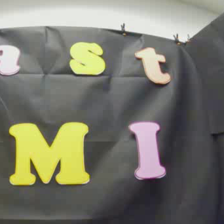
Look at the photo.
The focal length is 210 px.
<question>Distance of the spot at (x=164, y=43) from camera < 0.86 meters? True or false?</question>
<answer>False</answer>
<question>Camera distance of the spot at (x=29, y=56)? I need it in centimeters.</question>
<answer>100.2 centimeters</answer>
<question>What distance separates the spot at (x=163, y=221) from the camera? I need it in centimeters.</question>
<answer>85.3 centimeters</answer>
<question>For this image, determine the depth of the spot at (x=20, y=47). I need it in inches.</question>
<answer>40.3 inches</answer>
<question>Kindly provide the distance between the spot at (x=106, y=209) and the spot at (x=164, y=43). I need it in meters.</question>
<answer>1.146 meters</answer>
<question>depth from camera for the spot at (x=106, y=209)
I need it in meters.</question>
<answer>0.797 meters</answer>
